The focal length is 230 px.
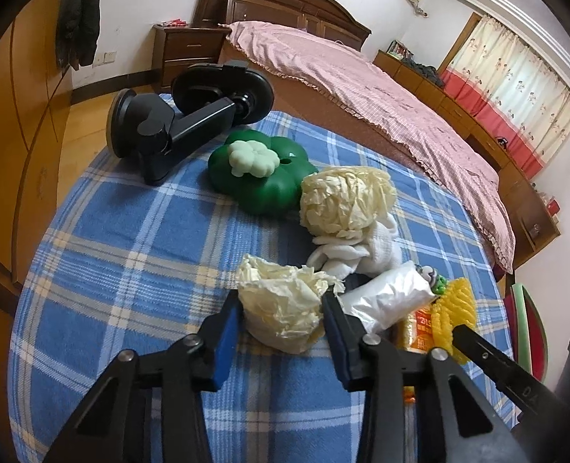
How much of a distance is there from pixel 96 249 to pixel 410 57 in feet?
12.694

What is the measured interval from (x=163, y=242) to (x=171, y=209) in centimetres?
2.8

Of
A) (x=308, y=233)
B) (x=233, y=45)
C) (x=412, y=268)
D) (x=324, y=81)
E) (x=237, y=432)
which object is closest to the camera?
(x=237, y=432)

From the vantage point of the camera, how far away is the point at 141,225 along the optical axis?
0.137 metres

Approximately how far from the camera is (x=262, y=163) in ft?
0.499

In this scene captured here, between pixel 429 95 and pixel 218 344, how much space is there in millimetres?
3345

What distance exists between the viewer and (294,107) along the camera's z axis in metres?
0.961

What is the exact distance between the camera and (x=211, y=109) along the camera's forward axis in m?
0.166

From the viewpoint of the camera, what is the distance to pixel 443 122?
1505mm

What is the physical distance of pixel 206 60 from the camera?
1154mm

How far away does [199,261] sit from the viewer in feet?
0.456

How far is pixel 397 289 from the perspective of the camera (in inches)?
5.28

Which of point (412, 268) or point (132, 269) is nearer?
point (132, 269)

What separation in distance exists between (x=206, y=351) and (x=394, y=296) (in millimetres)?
115

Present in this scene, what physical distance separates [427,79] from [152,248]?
338.1cm

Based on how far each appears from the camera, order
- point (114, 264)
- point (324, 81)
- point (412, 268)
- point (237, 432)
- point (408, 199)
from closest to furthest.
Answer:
point (237, 432) < point (114, 264) < point (412, 268) < point (408, 199) < point (324, 81)

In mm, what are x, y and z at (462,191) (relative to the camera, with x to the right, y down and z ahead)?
(618, -143, 628)

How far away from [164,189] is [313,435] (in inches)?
7.79

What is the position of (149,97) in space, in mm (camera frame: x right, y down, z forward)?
(-107, -107, 139)

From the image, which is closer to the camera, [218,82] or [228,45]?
[218,82]

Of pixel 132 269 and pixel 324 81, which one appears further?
pixel 324 81

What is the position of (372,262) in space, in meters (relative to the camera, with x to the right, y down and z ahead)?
(0.058, 0.020, 0.144)

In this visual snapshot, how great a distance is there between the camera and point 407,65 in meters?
2.193
